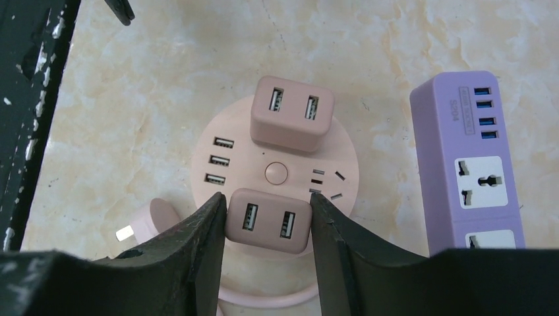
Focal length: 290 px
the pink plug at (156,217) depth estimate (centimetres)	18
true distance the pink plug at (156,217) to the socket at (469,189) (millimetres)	203
